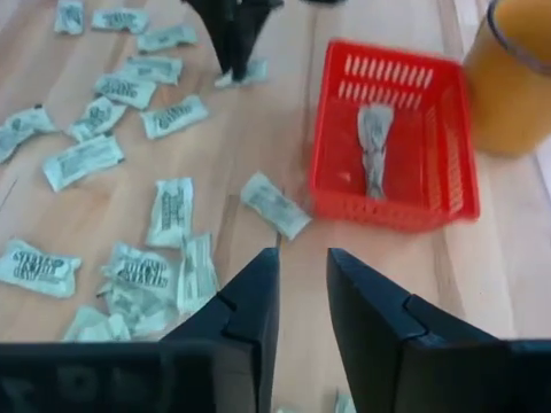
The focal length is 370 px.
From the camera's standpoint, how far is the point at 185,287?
0.821ft

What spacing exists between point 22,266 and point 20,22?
0.272m

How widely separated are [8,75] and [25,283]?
210 mm

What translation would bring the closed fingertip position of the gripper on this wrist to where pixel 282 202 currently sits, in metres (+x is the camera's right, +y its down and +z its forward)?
(-0.005, -0.021, 0.177)

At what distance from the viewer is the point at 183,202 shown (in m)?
0.285

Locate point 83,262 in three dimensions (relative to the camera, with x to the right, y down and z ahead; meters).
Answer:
(-0.135, 0.039, 0.262)

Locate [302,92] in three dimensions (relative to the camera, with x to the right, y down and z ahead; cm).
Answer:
(2.6, -10.8, 35.4)

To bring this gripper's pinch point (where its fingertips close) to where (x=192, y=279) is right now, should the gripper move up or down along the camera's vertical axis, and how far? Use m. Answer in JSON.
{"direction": "down", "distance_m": 0.031}

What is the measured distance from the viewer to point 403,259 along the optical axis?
280 millimetres

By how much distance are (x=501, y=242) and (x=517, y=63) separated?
133mm

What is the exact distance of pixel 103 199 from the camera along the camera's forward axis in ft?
0.941

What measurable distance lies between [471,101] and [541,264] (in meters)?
0.141

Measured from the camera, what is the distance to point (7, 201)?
0.918 feet

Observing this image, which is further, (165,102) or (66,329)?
(165,102)

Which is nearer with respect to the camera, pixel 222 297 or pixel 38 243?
pixel 222 297

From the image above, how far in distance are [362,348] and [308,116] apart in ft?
0.939

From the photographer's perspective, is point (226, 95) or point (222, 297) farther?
point (226, 95)

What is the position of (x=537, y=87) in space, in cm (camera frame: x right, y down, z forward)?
(18.7, -8.5, 26.4)

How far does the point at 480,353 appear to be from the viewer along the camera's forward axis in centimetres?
4.1

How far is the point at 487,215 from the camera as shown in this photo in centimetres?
30.4

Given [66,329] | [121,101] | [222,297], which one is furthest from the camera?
[121,101]

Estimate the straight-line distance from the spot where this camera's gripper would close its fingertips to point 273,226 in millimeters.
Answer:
176

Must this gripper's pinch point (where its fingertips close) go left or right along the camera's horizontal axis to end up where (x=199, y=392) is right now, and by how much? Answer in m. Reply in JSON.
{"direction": "left", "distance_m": 0.018}

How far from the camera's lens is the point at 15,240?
0.258 m

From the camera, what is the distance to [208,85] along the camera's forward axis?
1.148 feet

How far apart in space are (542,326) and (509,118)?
0.158 m

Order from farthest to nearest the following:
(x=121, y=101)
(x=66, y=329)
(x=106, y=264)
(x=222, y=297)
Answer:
(x=121, y=101), (x=106, y=264), (x=66, y=329), (x=222, y=297)
